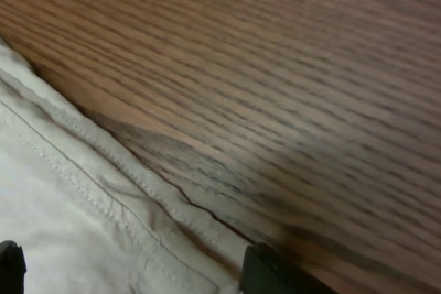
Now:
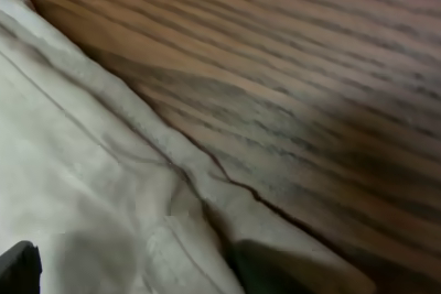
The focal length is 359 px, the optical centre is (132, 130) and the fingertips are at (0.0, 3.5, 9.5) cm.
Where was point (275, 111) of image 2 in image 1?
[212, 163]
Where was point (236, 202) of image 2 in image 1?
[199, 220]
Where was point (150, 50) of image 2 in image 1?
[123, 111]
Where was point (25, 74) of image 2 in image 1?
[33, 127]
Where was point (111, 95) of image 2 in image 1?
[101, 144]
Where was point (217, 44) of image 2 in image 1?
[173, 111]
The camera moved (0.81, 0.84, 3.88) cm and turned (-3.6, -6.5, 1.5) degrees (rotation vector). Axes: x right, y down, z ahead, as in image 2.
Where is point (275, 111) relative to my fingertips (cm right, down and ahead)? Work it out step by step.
In image 1: (212, 163)
Lens distortion: small
Corrected for the turn = (212, 163) rotated by (3.6, 6.5, -1.5) degrees = (256, 138)
Shift in y = 138 − 111 = 27 px
Pixels from centre = 138 − 130 = 8 px
Depth = (focal length × move down − pixels from centre × move ahead) ÷ shift = (359 × 0.84 − 8 × 3.88) ÷ 27 = (301.56 − 31.04) ÷ 27 = 270.52 ÷ 27 = 10.0 cm
Right of the camera = (x − centre x) × depth ÷ focal length = (275 − 132) × 10.0 ÷ 359 = 4.0 cm
Down from the camera = (y − centre y) × depth ÷ focal length = (111 − 130) × 10.0 ÷ 359 = -0.5 cm
Offset = (right, down, depth) − fingertips = (4.0, -0.5, 10.0) − (0.0, 3.5, 9.5) = (4.0, -4.0, 0.5) cm
Between the fingers? no
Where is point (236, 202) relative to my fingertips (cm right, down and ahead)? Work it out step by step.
In image 1: (199, 220)
Lens distortion: small
Corrected for the turn = (199, 220) rotated by (3.6, 6.5, -1.5) degrees = (243, 196)
Shift in x = 243 − 236 = 7 px, too small to triangulate
Depth ≈ 10.4 cm
Right of the camera = (x − centre x) × depth ÷ focal length = (236 − 132) × 10.4 ÷ 359 = 3.0 cm
Down from the camera = (y − centre y) × depth ÷ focal length = (202 − 130) × 10.4 ÷ 359 = 2.1 cm
Offset = (right, down, depth) − fingertips = (3.0, 2.1, 10.4) − (0.0, 3.5, 9.5) = (3.0, -1.4, 0.9) cm
Between the fingers? maybe
